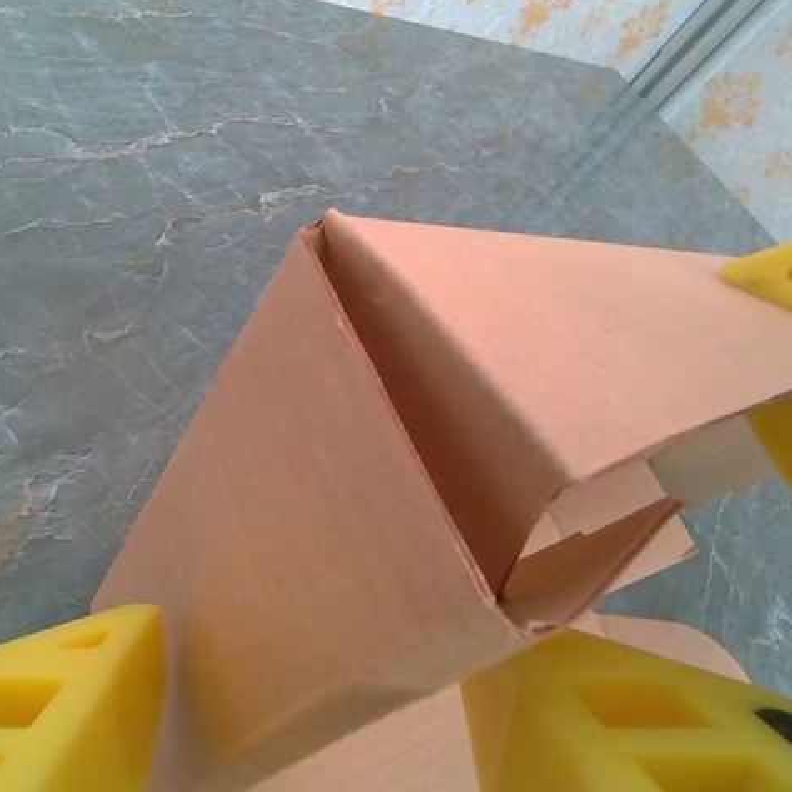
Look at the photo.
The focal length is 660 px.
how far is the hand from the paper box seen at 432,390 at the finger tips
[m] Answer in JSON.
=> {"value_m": 0.044}
